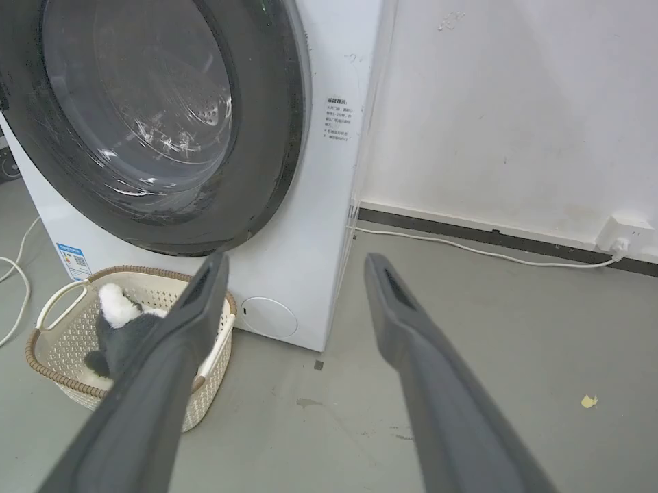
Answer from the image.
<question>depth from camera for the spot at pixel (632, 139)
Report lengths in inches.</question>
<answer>Approximately 32.1 inches.</answer>
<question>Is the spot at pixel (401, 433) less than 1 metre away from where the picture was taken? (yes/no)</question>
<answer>Yes.</answer>
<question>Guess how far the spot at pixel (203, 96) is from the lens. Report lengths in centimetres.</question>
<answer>44.3 centimetres.</answer>
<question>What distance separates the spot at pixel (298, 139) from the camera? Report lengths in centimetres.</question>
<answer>It's about 36.1 centimetres away.</answer>
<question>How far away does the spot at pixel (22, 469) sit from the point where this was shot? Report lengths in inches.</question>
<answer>Roughly 17.5 inches.</answer>
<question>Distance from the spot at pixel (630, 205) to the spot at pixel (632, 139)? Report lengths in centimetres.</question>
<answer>Approximately 17.8 centimetres.</answer>
